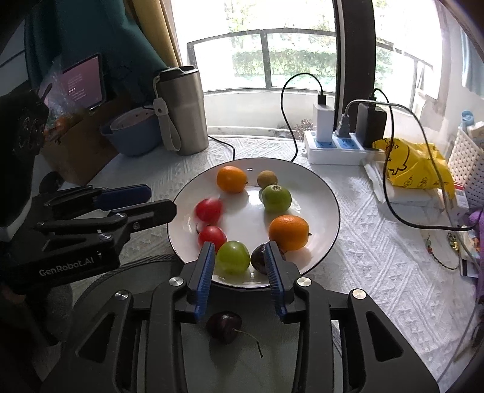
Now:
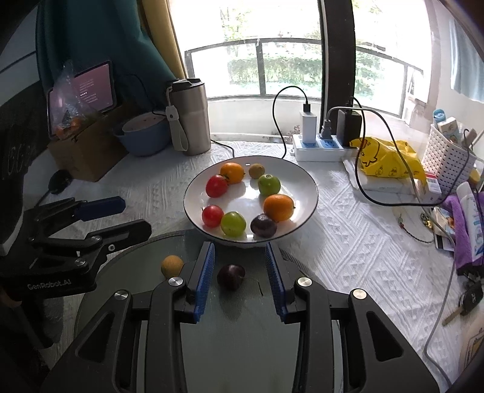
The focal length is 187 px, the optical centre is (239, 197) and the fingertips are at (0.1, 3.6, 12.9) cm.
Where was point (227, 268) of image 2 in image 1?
[220, 316]
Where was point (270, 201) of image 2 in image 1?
[279, 226]
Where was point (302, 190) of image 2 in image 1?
[318, 205]
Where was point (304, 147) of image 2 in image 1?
[319, 147]
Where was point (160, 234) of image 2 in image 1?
[144, 257]
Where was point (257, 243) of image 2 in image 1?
[261, 288]
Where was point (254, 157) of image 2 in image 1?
[259, 160]
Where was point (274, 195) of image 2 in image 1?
[284, 216]
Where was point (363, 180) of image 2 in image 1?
[390, 192]
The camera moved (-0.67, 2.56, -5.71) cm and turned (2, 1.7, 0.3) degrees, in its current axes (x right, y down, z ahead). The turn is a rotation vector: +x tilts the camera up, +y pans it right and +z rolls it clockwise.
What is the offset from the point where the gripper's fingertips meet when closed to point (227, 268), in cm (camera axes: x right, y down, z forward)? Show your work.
Same point in image 1: (220, 316)
Lens distortion: too large to triangulate
Depth by eye ~ 16.8 cm
Right of the camera ~ -1.1 cm
Down from the camera ~ 6.7 cm
From the fingertips = (right, down, depth) - fingertips = (-1.1, 6.7, 16.8) - (0.1, 3.6, 12.9) = (-1.2, 3.1, 3.9) cm
Between the fingers? no
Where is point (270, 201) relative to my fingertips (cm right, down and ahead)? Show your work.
Same point in image 1: (279, 226)
Lens distortion: small
With the camera's turn undone = (279, 226) rotated by (-2, -1.7, -0.3) degrees = (274, 232)
Parallax in y = 232 - 201 = 31 px
Pixels from centre = 232 - 197 = 35 px
Depth = (focal length * move down - pixels from centre * move ahead) / parallax = (187 * 2.56 - 35 * (-5.71)) / 31 = (478.72 - (-199.85)) / 31 = 678.57 / 31 = 21.9 cm
Right of the camera = (x - centre x) * depth / focal length = (270 - 239) * 21.9 / 187 = 3.6 cm
Down from the camera = (y - centre y) * depth / focal length = (201 - 197) * 21.9 / 187 = 0.5 cm
From the fingertips = (right, down, depth) - fingertips = (3.6, 0.5, 21.9) - (0.1, 3.6, 12.9) = (3.5, -3.1, 9.0) cm
Between the fingers? no
